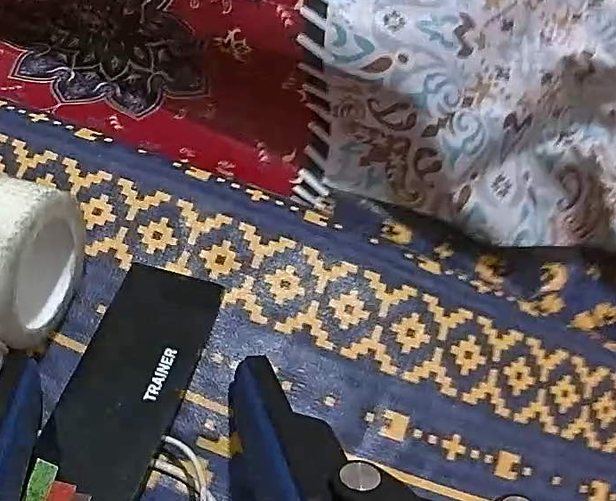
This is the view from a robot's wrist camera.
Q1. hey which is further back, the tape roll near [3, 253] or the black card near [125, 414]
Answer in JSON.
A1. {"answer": "black card"}

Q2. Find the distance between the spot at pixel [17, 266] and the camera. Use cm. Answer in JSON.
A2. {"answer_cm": 9.6}

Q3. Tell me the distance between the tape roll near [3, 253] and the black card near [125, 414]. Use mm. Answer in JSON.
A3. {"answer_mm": 46}

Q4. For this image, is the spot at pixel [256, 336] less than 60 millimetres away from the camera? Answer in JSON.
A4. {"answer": false}

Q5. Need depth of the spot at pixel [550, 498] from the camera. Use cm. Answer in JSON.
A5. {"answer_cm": 13.1}

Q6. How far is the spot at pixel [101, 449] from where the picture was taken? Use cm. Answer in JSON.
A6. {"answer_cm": 10.9}

